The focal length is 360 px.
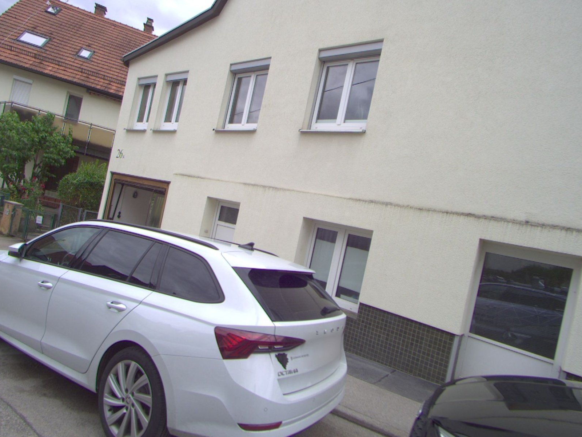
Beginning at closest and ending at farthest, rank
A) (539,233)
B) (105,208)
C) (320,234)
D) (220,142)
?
(539,233), (320,234), (220,142), (105,208)

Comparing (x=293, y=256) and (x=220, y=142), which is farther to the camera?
(x=220, y=142)

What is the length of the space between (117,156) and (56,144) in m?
6.89

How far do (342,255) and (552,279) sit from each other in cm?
272

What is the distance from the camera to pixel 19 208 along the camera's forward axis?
12.5m

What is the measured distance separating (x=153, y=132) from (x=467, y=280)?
794 centimetres

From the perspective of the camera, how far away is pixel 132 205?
35.4ft

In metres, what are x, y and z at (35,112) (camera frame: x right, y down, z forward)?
(-12.81, -5.09, 17.56)

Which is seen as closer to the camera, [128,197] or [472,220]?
[472,220]

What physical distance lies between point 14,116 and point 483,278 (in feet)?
58.8

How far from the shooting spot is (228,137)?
7438 millimetres

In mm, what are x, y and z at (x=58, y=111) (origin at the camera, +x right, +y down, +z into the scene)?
(-11874, -5200, 17915)

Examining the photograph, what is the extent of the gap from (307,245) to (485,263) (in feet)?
8.81

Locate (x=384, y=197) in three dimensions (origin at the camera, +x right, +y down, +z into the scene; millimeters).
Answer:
(1365, -291, 5358)

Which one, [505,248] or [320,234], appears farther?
[320,234]

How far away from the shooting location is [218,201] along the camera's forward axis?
304 inches

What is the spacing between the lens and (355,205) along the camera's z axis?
5.54 metres

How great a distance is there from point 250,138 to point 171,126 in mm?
3090

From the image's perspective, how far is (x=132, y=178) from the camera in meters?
9.54

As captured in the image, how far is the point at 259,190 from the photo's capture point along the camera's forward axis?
674 centimetres

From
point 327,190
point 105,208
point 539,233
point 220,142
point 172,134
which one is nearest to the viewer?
point 539,233

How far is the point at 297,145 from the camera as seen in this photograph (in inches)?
250

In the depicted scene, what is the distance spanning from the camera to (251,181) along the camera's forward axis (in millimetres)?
6927
